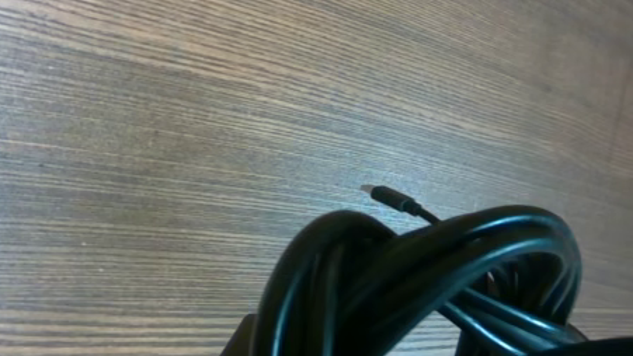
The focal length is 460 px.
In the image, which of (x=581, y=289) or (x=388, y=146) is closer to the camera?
(x=388, y=146)

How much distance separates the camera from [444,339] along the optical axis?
0.32 metres

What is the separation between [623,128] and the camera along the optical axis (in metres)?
0.41

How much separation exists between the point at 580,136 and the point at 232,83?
29.5cm

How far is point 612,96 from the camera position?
396 millimetres

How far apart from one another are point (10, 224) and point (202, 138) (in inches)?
3.74

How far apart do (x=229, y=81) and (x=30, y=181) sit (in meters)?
0.10

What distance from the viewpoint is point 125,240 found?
217 millimetres

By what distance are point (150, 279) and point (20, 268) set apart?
5.8 cm

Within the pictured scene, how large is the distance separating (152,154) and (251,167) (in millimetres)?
53

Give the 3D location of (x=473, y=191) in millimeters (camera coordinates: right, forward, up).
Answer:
(110, 326, -9)

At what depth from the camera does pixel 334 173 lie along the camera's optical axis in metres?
0.27

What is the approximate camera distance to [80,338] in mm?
210

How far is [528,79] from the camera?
345 millimetres

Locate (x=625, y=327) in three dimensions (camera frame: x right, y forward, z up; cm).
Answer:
(28.7, 43.4, -13.9)

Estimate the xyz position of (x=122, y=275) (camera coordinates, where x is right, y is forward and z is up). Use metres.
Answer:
(-0.095, 0.217, -0.048)

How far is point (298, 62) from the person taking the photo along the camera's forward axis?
0.25m

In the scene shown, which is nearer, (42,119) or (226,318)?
(42,119)

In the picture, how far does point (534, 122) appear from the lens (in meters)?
0.35

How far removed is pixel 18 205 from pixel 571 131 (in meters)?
0.38

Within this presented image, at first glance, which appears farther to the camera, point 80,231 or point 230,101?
point 230,101

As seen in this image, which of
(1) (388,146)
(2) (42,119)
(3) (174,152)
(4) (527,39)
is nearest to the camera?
(2) (42,119)

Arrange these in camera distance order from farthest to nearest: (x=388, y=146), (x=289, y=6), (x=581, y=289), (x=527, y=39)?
(x=581, y=289), (x=527, y=39), (x=388, y=146), (x=289, y=6)
